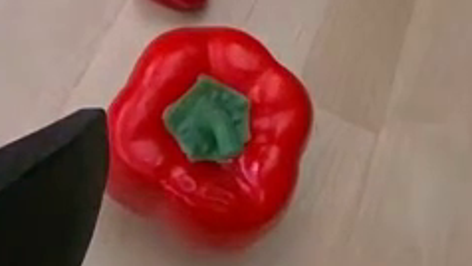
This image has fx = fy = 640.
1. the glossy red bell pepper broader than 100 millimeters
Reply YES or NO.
NO
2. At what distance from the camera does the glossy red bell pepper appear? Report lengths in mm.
215 millimeters
